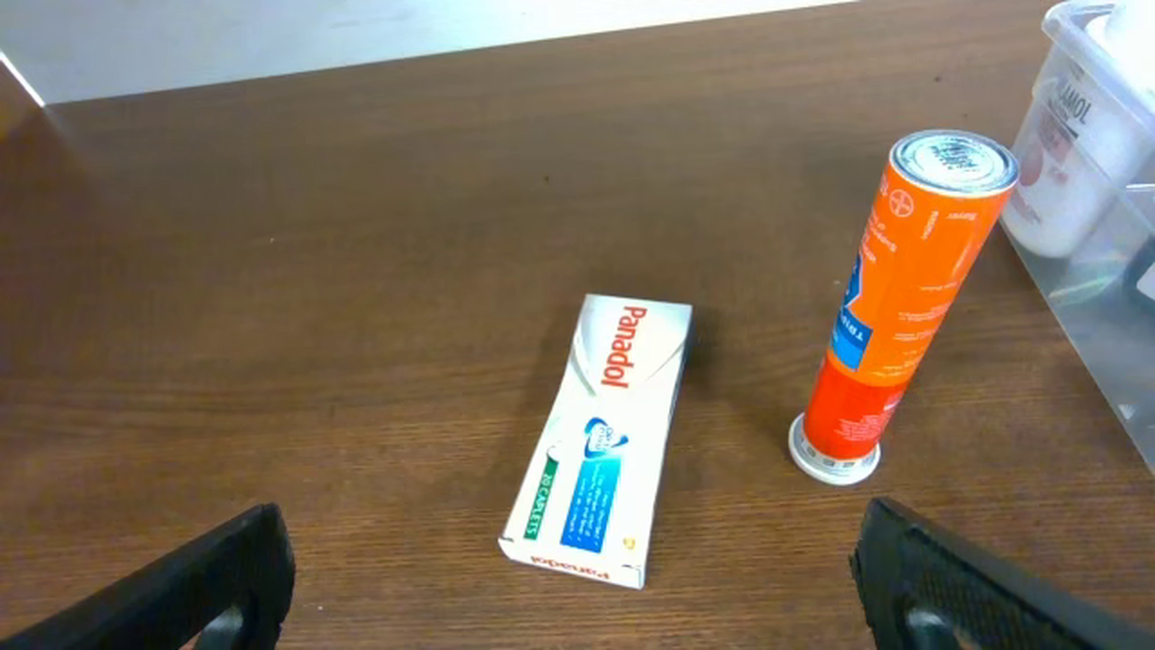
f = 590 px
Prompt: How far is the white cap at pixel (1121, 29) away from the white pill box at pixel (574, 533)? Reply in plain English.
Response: About 29.4 centimetres apart.

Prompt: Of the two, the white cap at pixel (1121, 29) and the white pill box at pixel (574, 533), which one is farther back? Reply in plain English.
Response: Looks like the white cap.

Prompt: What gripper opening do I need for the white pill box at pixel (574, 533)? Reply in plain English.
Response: The white pill box at pixel (574, 533): about 4.7 centimetres.

